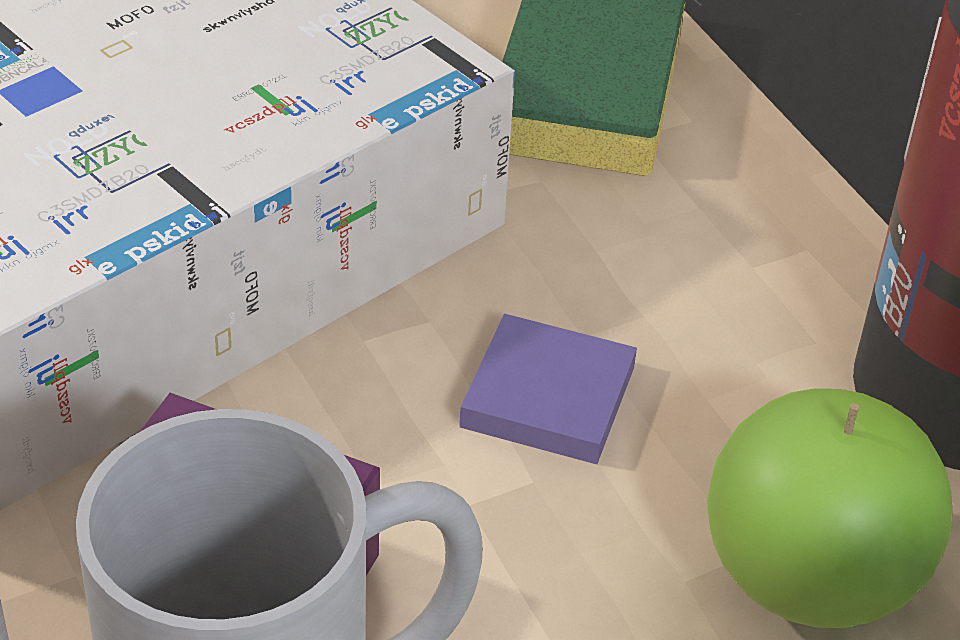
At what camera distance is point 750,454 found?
0.55 meters

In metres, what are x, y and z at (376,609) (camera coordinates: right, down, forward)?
(-0.031, 0.086, 0.572)

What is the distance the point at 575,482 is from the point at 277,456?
15.1 centimetres

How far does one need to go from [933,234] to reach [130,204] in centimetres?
24.3

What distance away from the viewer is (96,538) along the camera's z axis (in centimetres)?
46.5

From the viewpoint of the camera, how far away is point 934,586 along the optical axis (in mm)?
587

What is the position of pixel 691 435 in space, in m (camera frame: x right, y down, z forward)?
(0.069, 0.038, 0.628)

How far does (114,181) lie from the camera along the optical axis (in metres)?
0.60

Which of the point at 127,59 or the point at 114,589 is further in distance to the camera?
the point at 127,59

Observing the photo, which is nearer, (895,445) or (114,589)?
(114,589)

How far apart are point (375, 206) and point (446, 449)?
85 millimetres

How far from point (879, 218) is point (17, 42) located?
0.32 metres

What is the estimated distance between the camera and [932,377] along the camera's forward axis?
0.60m

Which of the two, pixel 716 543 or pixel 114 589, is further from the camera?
pixel 716 543

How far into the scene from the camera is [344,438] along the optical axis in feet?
2.04

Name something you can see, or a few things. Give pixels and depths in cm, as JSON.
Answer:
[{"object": "mug", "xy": [252, 535], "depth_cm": 50.9}]

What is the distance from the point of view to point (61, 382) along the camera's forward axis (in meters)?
0.58

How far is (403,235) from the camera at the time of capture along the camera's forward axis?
659mm
